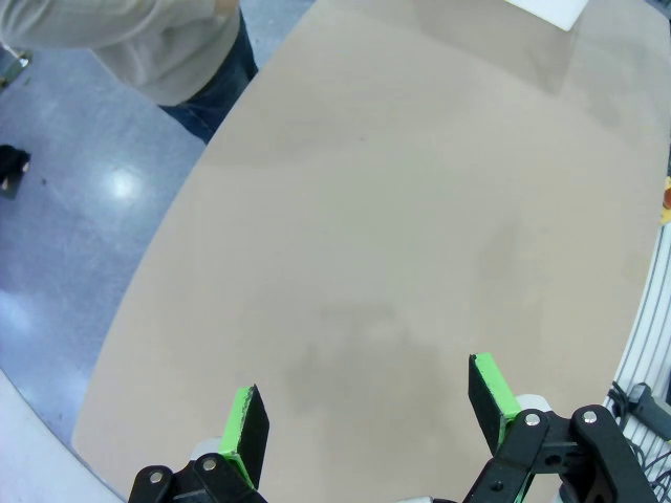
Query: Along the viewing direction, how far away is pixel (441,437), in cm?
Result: About 38.4 cm.
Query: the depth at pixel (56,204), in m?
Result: About 1.539 m.
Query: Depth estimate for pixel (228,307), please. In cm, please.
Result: About 43.1 cm.
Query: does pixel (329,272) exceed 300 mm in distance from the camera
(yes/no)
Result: Yes.
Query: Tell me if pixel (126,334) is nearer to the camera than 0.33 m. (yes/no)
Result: No.
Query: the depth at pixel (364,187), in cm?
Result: About 44.1 cm.
